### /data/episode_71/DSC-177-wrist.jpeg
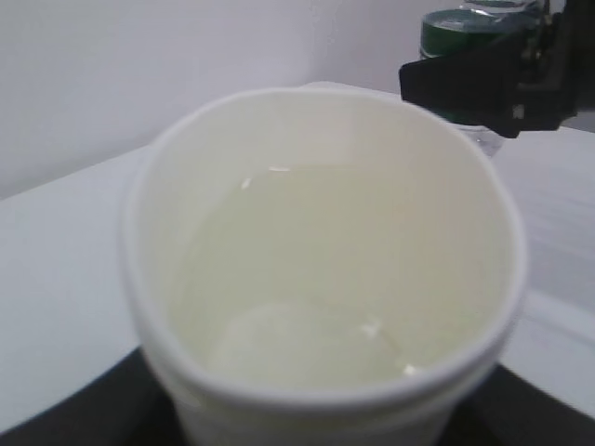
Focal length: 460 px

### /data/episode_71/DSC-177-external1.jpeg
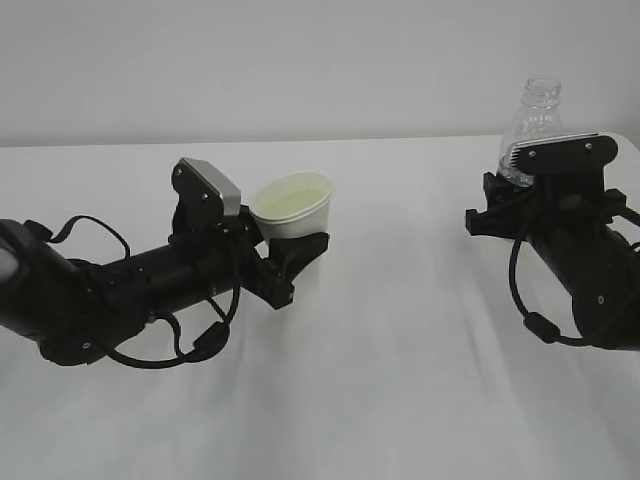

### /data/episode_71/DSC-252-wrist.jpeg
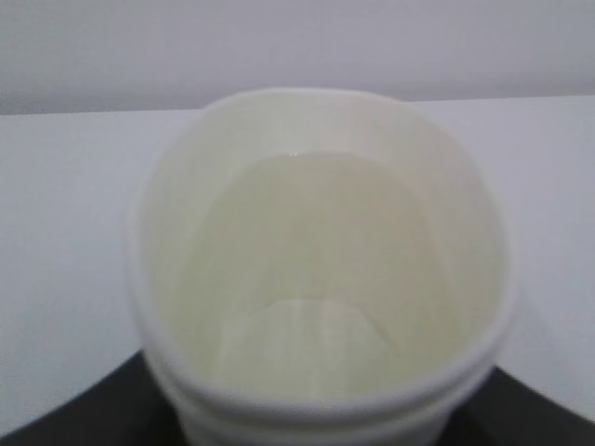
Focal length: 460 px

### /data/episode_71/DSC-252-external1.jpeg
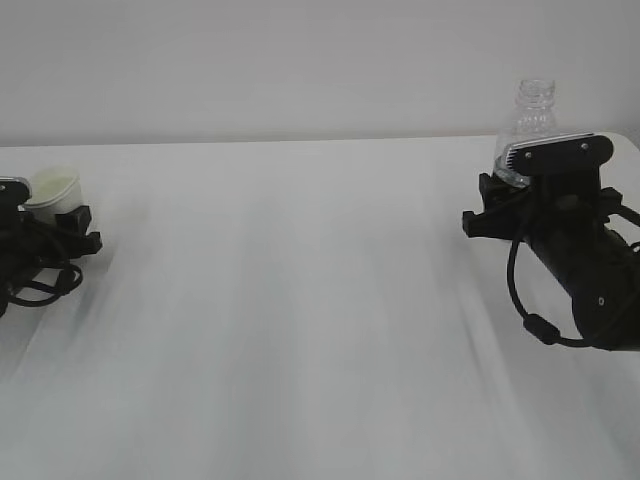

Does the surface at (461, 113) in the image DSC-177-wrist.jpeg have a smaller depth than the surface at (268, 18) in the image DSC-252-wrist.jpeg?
Yep.

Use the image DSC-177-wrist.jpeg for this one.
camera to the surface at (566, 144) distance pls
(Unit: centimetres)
48.8

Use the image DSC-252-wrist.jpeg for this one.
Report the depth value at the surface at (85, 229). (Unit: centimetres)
20.3

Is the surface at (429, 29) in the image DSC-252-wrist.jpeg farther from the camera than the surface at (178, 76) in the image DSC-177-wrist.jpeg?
Nope.

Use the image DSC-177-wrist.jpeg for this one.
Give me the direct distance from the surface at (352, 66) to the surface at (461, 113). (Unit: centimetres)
49.5

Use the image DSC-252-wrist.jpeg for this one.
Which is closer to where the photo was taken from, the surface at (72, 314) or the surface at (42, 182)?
surface at (72, 314)

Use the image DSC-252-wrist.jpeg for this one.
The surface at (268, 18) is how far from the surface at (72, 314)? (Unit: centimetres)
21.0

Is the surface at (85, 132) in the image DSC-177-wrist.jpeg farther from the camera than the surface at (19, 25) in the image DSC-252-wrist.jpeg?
Yep.

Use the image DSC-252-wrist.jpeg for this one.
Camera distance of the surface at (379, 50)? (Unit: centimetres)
30.6

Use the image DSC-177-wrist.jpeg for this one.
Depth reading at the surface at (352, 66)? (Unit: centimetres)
70.3

